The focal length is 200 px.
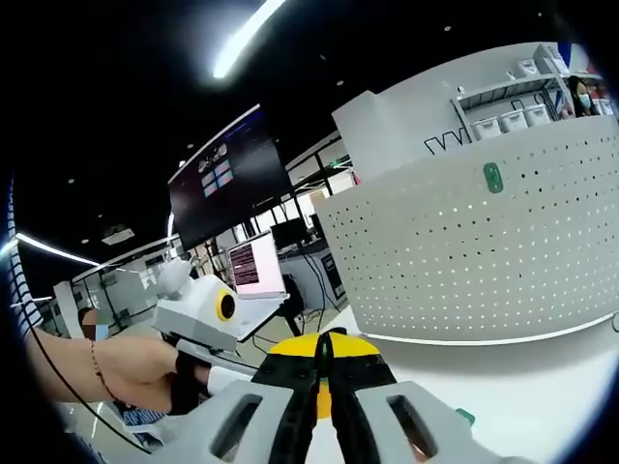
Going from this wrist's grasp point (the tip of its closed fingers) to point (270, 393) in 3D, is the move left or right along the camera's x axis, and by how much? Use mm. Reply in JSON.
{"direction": "left", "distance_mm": 28}

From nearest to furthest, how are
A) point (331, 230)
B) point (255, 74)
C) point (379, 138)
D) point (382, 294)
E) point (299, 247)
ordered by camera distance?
point (382, 294) < point (331, 230) < point (255, 74) < point (379, 138) < point (299, 247)

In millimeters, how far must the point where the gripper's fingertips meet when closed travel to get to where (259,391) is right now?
84

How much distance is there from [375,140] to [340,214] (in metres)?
2.595

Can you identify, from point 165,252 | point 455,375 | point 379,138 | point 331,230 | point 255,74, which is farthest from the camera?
point 165,252

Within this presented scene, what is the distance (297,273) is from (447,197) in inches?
98.25

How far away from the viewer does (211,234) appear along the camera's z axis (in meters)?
0.710

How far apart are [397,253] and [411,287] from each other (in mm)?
75

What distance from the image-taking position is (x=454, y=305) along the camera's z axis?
31.1cm

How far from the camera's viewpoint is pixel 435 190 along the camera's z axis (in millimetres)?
283

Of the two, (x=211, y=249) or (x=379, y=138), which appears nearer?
(x=379, y=138)

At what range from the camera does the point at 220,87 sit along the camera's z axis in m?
1.555

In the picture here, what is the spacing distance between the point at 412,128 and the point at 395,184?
2.592 metres

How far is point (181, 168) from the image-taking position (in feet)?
2.298

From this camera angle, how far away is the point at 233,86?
5.391 feet

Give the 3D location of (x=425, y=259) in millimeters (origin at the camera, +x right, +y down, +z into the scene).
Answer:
(184, 39, 332)

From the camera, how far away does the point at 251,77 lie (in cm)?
164.1

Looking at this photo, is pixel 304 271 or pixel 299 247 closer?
pixel 304 271

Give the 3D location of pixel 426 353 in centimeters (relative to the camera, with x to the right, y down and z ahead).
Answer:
(22.2, 24.7, 34.5)

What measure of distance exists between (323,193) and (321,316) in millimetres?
2679

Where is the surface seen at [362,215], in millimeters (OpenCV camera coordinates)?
(79, -44, 397)

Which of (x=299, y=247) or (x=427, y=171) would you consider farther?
(x=299, y=247)

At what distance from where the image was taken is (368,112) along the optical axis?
248.7cm

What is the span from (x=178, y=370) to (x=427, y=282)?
38.8 centimetres

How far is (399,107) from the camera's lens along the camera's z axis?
2.240 metres

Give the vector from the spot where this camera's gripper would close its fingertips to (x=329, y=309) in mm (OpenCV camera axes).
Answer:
(83, 865, 2373)

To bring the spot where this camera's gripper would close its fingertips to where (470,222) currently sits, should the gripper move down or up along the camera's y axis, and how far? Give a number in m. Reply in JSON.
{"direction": "up", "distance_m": 0.079}
